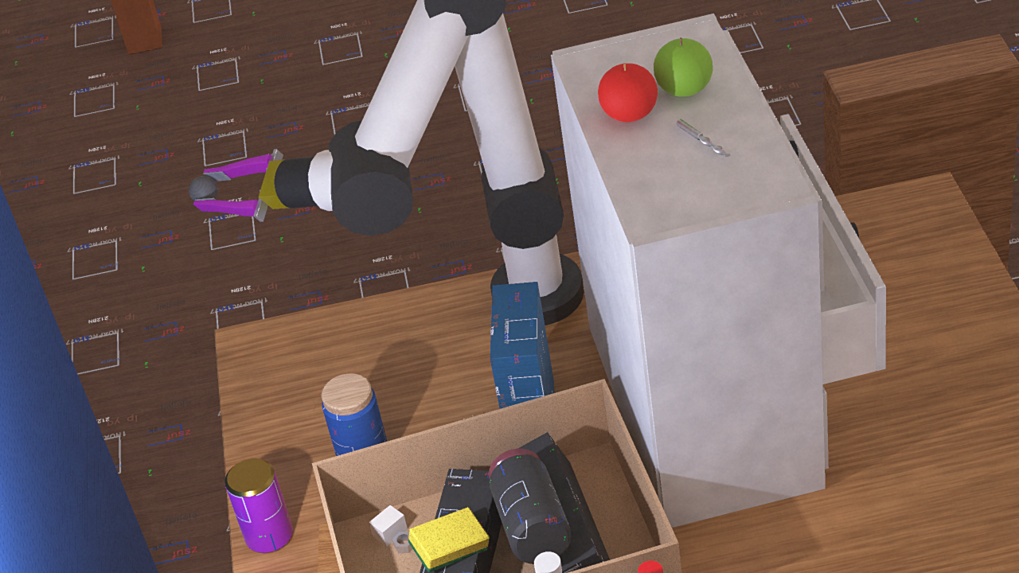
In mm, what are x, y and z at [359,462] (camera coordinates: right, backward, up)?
(-196, -2419, -231)

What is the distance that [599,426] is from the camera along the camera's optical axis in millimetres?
2496

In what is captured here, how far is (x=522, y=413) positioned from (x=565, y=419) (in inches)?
2.55

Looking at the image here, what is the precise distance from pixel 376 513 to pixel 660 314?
0.555 m

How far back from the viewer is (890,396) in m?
2.522

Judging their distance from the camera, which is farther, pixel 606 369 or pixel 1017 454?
pixel 606 369

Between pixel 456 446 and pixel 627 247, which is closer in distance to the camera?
pixel 627 247

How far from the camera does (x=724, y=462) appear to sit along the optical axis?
7.685 feet

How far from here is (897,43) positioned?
4.668 metres

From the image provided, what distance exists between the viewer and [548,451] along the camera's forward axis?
2400 millimetres

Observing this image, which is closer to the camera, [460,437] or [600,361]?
[460,437]

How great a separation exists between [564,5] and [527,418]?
2713 mm

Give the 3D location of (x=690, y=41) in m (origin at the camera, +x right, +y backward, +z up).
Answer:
(0.220, -2.242, 0.297)

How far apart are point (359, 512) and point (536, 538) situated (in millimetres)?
344

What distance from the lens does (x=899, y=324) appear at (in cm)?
262.2

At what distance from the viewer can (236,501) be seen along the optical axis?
2394 millimetres

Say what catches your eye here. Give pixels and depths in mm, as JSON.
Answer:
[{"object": "can", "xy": [259, 505], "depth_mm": 2395}, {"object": "jar", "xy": [352, 414], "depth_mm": 2462}]

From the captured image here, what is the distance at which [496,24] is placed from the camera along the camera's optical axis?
2.405 meters
